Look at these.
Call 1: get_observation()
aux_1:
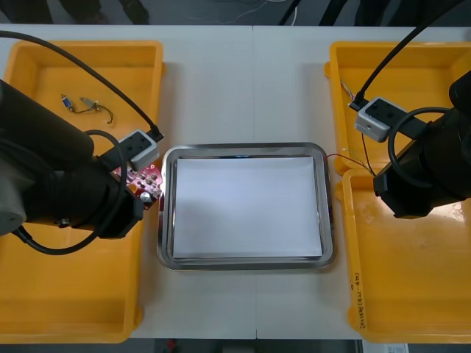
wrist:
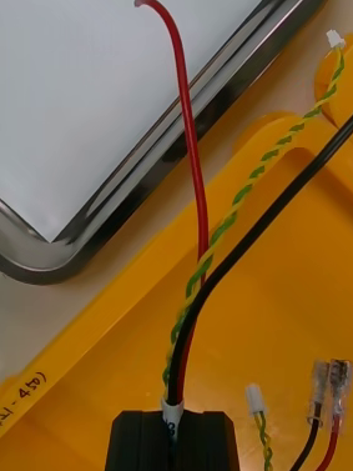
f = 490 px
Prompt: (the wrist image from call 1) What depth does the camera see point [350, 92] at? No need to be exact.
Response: That's 8 inches.

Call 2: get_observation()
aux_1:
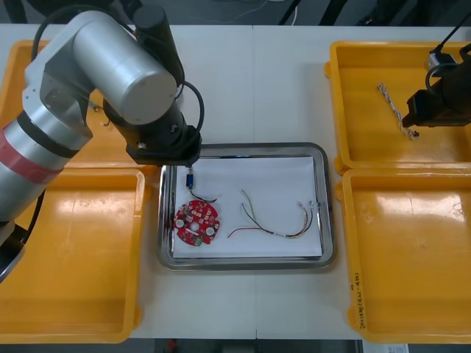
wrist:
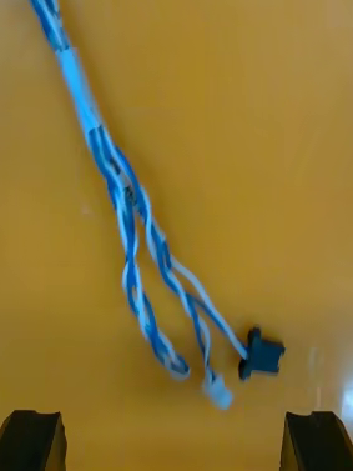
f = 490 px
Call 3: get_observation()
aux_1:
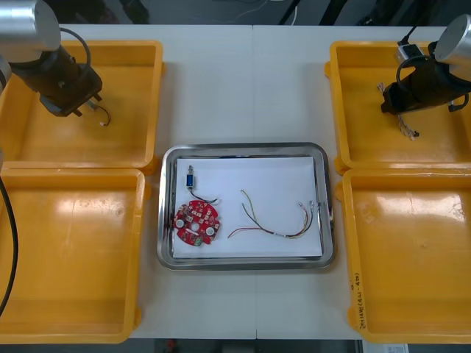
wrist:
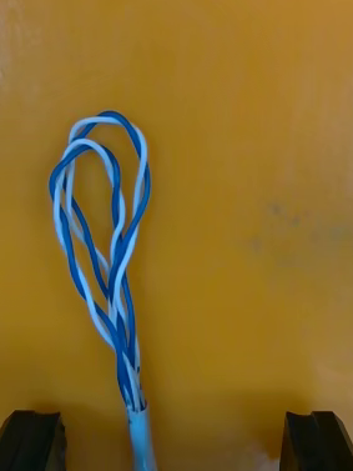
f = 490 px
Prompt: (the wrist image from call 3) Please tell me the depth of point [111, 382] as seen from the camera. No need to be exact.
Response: It's 4 inches away.

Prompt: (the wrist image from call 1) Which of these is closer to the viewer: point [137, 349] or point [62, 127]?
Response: Should be point [62, 127].

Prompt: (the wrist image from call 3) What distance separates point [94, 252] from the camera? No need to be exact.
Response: Close to 4 inches.

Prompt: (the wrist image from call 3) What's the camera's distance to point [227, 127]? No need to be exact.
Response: Close to 4 inches.

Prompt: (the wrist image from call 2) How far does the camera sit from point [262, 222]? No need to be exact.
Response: 5 inches.

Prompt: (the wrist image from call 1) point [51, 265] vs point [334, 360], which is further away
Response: Point [334, 360], it's more distant.

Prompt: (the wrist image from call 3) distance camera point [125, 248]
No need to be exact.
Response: Close to 4 inches.

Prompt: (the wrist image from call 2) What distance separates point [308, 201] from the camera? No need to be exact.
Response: Roughly 5 inches.

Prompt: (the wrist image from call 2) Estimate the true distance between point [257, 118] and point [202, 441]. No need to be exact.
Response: I'd say 4 inches.

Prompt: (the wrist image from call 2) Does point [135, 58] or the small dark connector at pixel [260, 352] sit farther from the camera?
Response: Looks like the small dark connector at pixel [260, 352].

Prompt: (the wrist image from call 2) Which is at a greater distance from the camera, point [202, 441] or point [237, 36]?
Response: Looks like point [202, 441].

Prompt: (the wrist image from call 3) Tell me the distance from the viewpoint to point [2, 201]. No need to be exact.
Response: Roughly 4 inches.

